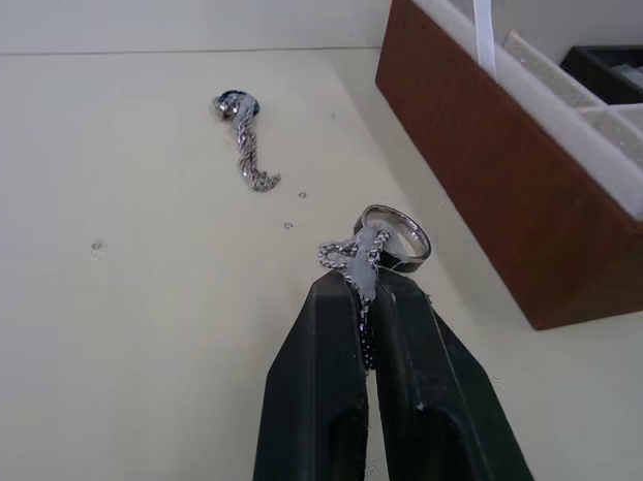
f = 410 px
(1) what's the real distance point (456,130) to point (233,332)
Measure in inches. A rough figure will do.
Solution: 5 in
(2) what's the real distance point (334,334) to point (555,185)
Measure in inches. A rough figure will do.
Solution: 4 in
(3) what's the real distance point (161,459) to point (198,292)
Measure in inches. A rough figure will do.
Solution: 2 in
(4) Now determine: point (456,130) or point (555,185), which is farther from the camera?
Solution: point (456,130)
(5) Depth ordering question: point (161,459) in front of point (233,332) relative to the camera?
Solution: yes
